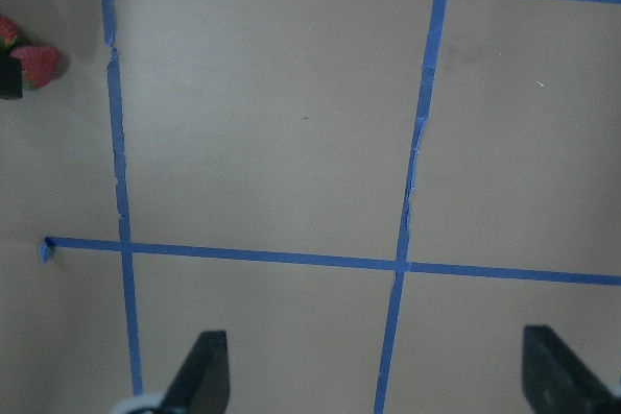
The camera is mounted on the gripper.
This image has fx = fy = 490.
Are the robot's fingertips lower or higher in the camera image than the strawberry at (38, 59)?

lower

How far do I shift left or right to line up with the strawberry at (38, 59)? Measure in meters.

0.232 m left

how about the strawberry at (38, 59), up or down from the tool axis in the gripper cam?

up

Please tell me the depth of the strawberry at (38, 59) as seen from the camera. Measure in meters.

around 0.353 m

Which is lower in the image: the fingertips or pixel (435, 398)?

pixel (435, 398)

